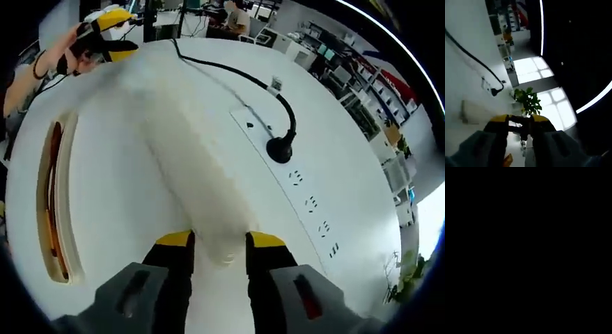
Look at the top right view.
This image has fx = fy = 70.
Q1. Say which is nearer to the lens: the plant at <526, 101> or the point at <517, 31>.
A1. The plant at <526, 101>

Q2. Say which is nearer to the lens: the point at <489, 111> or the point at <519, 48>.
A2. The point at <489, 111>

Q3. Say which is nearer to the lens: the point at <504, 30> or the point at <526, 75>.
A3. The point at <504, 30>

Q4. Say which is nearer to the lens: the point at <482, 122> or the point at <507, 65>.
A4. The point at <482, 122>

